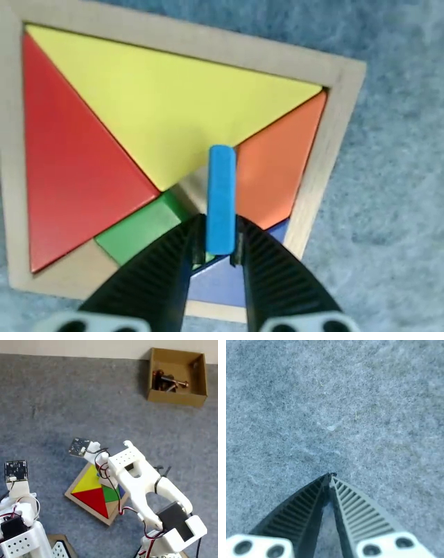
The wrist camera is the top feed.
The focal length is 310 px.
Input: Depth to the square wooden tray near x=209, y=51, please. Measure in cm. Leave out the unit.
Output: 10.1
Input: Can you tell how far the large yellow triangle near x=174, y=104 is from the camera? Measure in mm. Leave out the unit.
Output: 106
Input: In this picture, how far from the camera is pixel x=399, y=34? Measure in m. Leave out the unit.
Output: 0.108
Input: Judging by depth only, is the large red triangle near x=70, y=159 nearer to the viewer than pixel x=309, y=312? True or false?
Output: False
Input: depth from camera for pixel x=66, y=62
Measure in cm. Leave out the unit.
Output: 10.1
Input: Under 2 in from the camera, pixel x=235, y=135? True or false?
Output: False
